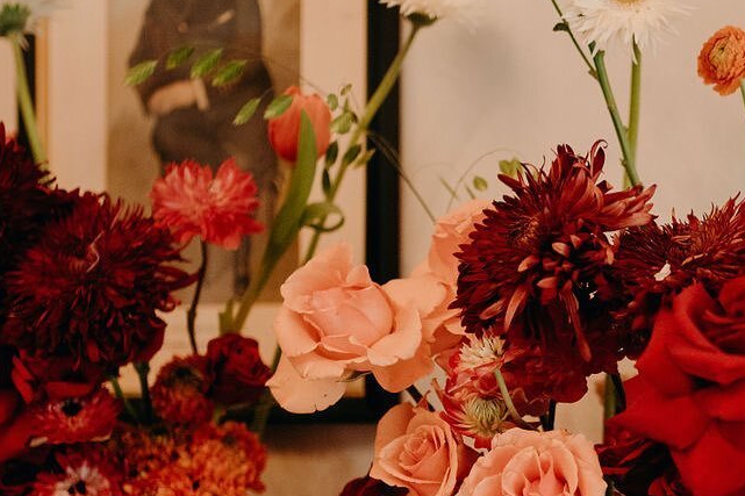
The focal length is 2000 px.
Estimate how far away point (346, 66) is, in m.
1.591
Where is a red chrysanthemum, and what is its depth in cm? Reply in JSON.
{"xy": [551, 261], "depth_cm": 116.5}
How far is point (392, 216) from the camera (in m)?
1.569
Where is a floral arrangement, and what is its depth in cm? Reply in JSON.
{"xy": [696, 389], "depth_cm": 112.1}
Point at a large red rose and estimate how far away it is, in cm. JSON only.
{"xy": [740, 395], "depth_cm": 109.8}
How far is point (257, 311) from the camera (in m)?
1.613
